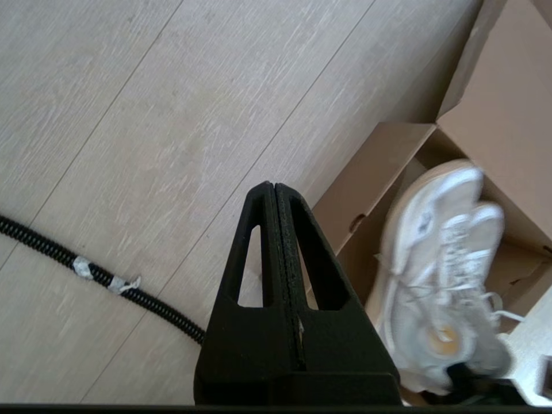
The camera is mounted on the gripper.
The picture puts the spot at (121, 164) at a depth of 48.9 cm.
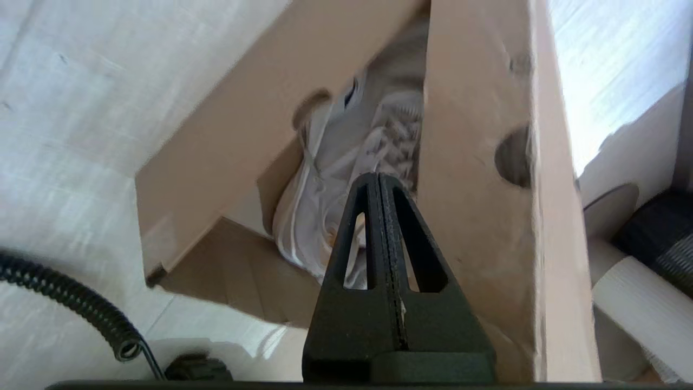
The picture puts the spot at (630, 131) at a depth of 64.8 cm.
